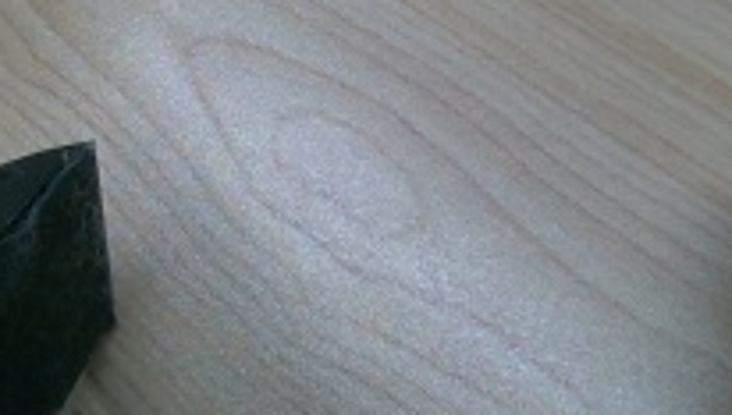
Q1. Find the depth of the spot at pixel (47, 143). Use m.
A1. 0.110

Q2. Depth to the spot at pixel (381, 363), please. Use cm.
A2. 9.7

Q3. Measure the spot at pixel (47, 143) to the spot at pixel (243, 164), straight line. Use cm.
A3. 2.8

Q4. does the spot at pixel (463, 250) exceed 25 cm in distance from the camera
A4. No.

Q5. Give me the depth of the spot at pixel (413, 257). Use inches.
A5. 4.0

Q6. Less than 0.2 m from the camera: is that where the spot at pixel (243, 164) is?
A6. Yes.

